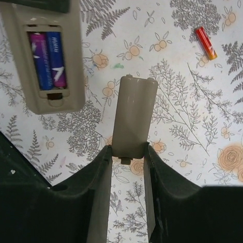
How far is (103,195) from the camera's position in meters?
0.090

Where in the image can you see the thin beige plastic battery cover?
(133, 105)

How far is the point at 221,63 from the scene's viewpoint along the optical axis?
0.264m

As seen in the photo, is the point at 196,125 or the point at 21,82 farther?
the point at 196,125

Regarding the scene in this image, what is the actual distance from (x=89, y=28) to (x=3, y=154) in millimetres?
196

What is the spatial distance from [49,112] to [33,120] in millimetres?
101

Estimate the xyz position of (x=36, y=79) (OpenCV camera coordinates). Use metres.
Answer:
(-0.064, -0.032, 0.156)

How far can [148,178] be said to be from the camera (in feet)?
0.335

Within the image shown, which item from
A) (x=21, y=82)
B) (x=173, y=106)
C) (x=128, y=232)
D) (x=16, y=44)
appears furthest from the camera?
(x=128, y=232)

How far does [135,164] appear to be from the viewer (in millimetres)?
288

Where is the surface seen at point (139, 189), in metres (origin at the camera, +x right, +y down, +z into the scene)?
(0.027, 0.100, 0.298)

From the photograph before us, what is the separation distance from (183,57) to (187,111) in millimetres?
71

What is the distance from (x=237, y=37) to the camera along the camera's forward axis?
0.258 meters

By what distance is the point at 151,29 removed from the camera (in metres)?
0.247

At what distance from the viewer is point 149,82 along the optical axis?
141 millimetres

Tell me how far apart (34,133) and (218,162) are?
0.265 metres

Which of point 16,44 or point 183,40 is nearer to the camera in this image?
point 16,44

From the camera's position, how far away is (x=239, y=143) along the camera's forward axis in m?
0.294
